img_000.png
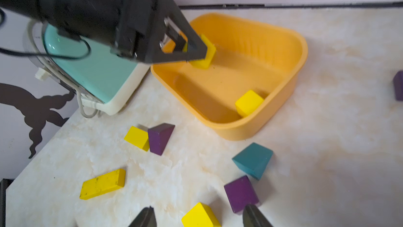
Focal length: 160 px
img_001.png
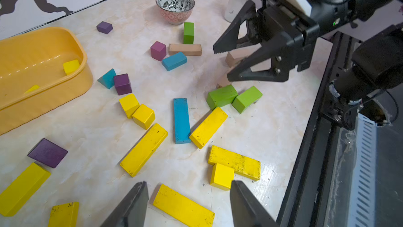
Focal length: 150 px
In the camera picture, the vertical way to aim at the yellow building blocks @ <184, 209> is down.
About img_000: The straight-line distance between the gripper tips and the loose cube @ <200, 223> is 104 mm.
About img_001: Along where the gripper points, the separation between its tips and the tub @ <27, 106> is 165 mm.
